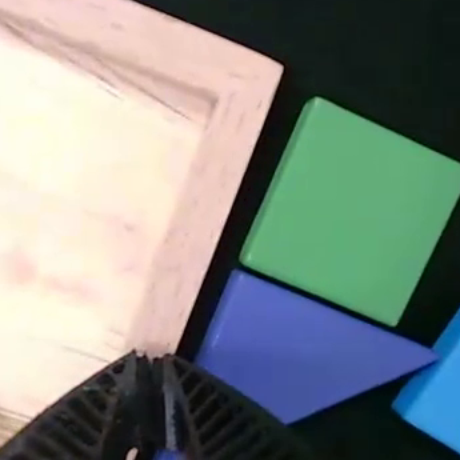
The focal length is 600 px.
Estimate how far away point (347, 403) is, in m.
0.137
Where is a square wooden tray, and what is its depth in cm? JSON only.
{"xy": [35, 146], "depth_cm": 11.9}
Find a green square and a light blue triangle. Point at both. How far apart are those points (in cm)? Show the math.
Green square: pixel (360, 200), depth ≈ 12.0 cm
Light blue triangle: pixel (458, 400), depth ≈ 13.1 cm
Difference across the image ≈ 4.8 cm
Depth difference = 13.1 - 12.0 = 1.1 cm
Total distance = sqrt(difference across the image^2 + depth difference^2) = sqrt(4.8^2 + 1.1^2) = 4.9 cm
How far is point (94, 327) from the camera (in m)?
0.127
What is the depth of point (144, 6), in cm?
11.7
